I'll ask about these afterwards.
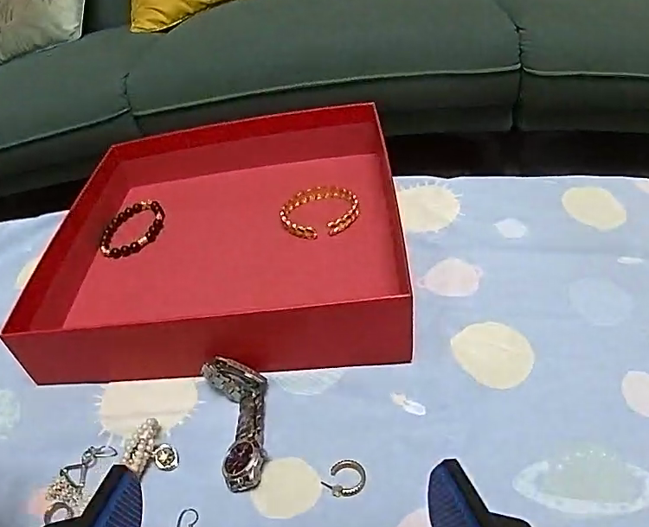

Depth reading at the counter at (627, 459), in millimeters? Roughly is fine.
216 mm
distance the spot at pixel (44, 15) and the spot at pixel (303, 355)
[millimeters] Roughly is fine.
1305 mm
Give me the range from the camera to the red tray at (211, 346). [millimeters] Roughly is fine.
275 mm
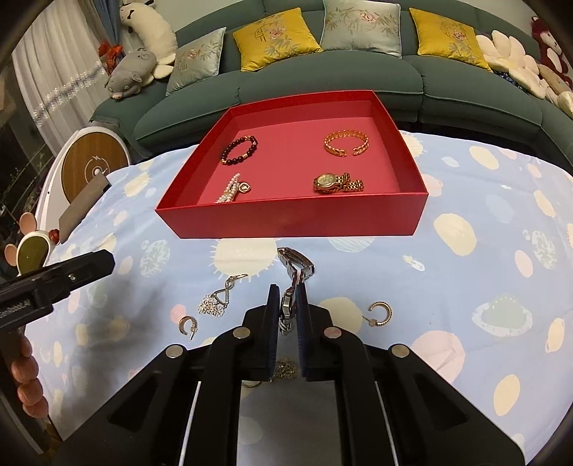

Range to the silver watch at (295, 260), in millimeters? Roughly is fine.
170 mm
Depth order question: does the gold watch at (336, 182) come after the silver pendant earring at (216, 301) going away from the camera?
yep
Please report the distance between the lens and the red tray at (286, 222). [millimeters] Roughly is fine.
178 mm
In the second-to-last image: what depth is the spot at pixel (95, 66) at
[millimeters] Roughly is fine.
970 mm
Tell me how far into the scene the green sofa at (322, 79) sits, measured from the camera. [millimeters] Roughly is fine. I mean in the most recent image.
632 mm
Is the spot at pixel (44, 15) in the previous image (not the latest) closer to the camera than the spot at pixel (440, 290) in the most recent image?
nope
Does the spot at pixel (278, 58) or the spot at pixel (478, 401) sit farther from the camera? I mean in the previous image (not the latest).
the spot at pixel (278, 58)
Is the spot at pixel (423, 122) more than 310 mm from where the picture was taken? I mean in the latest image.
yep
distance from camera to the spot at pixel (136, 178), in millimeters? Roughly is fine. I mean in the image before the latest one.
475 mm
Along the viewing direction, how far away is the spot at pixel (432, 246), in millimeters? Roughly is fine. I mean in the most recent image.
157 mm
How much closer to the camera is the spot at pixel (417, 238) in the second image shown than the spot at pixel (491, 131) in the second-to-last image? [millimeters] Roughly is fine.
814 mm
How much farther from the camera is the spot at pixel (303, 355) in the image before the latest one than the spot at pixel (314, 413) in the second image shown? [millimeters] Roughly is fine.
174 mm
